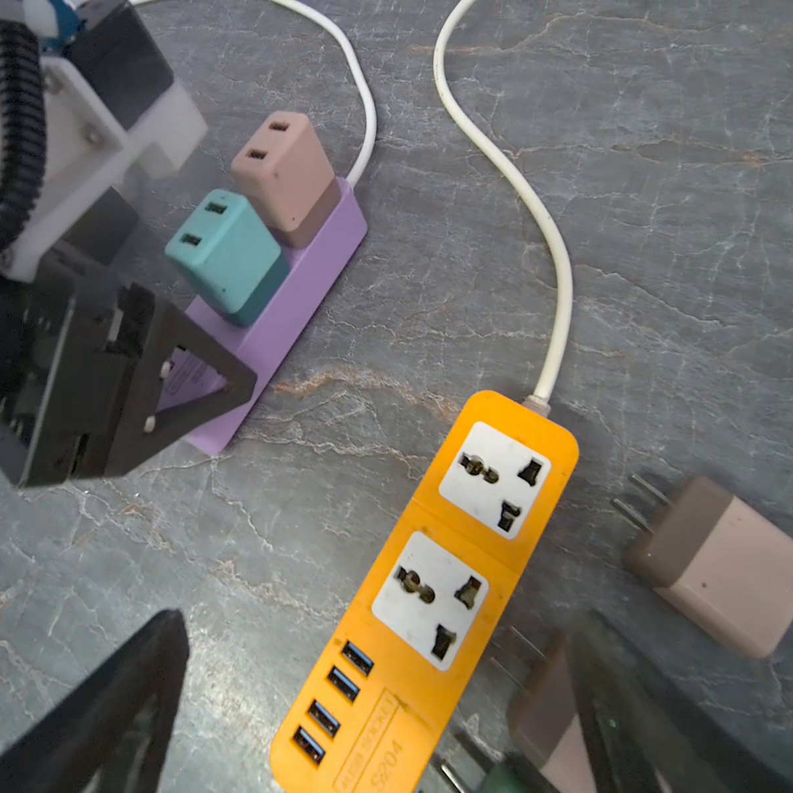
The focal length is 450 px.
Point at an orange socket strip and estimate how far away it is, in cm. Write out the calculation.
Position in the image: (365, 722)
Opposite edges: (366, 578), (487, 643)
Size in the image = sqrt((487 - 366)^2 + (643 - 578)^2) = 137 px
Physical size: about 4.9 cm
Depth = focal length * physical size / size in the image = 450 * 4.9 / 137 = 16.1 cm
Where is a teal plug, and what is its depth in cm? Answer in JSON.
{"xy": [225, 252], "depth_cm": 19.6}
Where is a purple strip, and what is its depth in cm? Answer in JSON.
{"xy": [260, 342], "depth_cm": 23.4}
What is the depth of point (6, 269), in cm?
14.6
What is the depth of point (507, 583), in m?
0.164
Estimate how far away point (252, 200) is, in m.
0.216
